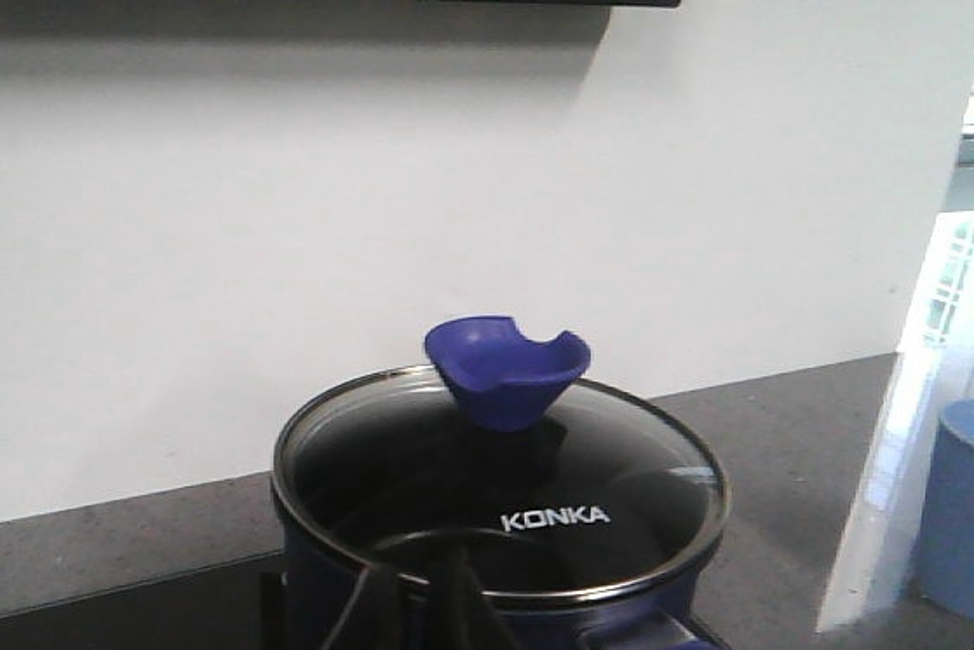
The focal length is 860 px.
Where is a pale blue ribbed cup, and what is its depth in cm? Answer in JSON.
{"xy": [945, 544], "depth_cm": 48.5}
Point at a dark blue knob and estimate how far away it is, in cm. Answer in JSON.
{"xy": [504, 379], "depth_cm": 28.4}
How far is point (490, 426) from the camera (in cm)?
31.7
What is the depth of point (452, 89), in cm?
54.7
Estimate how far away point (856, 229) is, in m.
0.746
